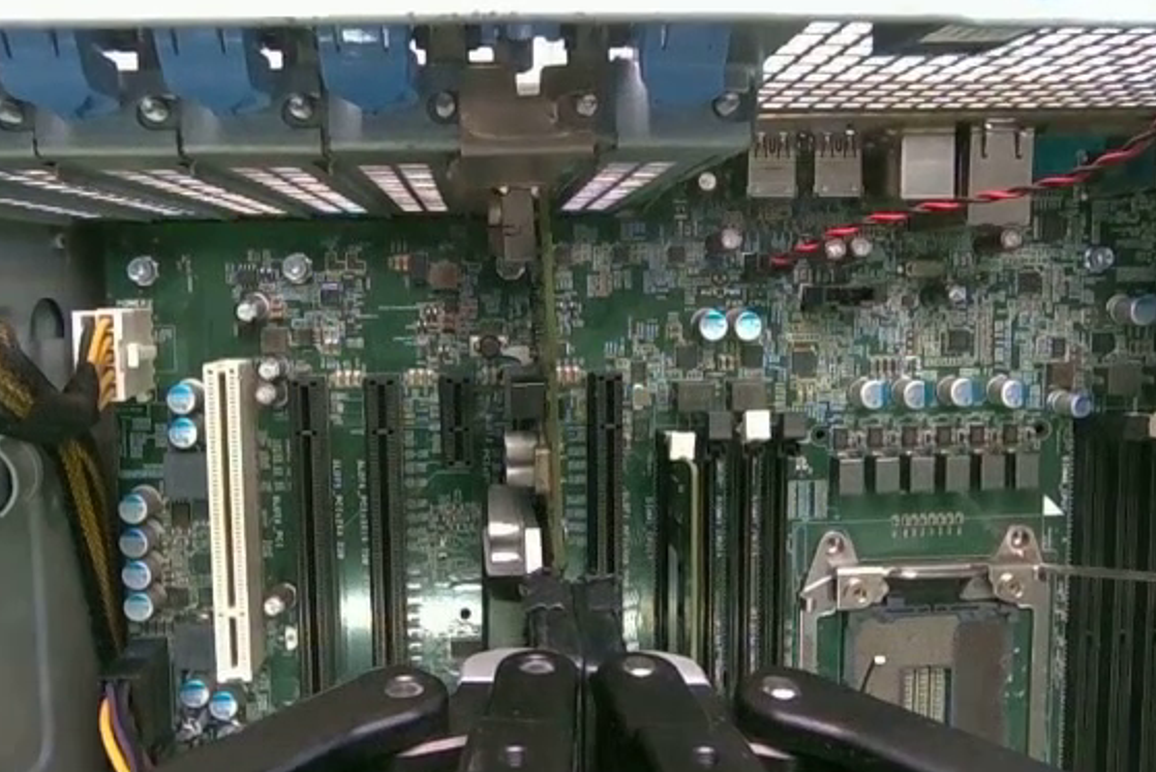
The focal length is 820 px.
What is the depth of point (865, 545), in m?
0.236
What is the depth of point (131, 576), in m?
0.218
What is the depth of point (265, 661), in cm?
22.9
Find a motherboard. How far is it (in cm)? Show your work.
Location: (809, 456)
Opposite edges: (118, 444), (1074, 462)
Span in the image = √((1074 − 118)² + (462 − 444)²) = 956 px
True span ≈ 27.5 cm
Distance from the camera = focal length × true span / span in the image = 820 × 27.5 / 956 = 23.6 cm
